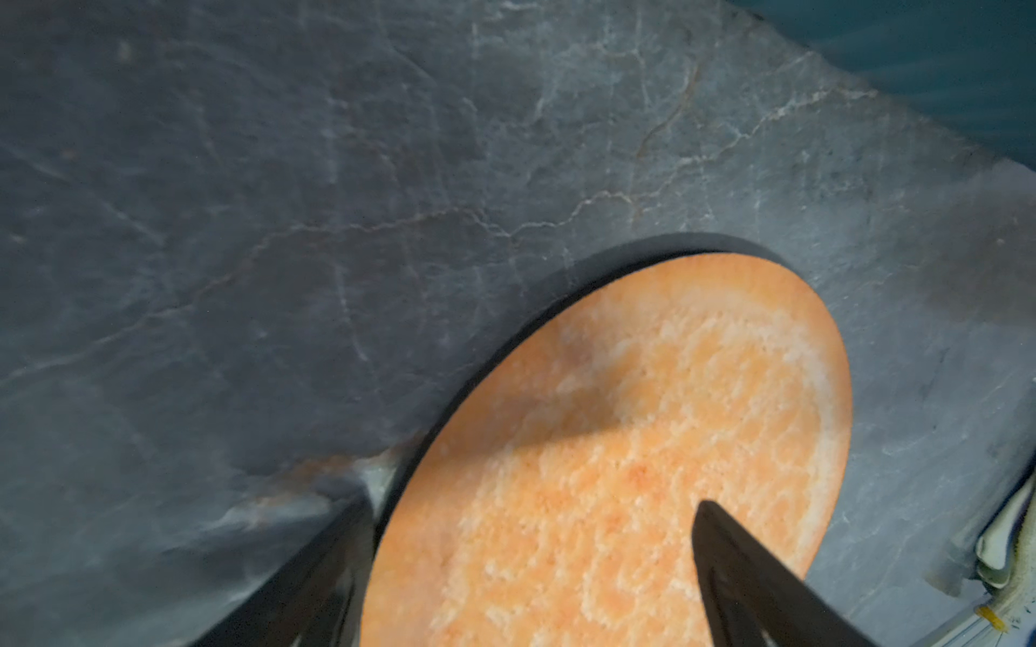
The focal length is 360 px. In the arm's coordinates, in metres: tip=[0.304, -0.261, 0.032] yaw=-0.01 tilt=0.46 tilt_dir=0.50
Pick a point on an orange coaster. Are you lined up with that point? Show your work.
Orange coaster: at (674, 396)
Going straight down, the gripper lands at: (506, 498)
Offset right in the image ~ 0.059 m
Offset up in the image ~ 0.020 m
Image right, in the arm's axes = (cos(yaw), sin(yaw)) = (cos(-0.01), sin(-0.01)) = (1.000, -0.010)
Image up, in the arm's axes = (-sin(yaw), cos(yaw)) = (0.010, 1.000)
Move = offset right * image right + offset up * image up = 0.059 * (1.000, -0.010) + 0.020 * (0.010, 1.000) = (0.059, 0.019) m
Goal = tip + move = (0.304, -0.261) + (0.059, 0.019) = (0.363, -0.242) m
Length of the move = sqrt(0.059**2 + 0.019**2) = 0.062 m
Lined up (within 0.02 m)? 0.062 >= 0.02, so no
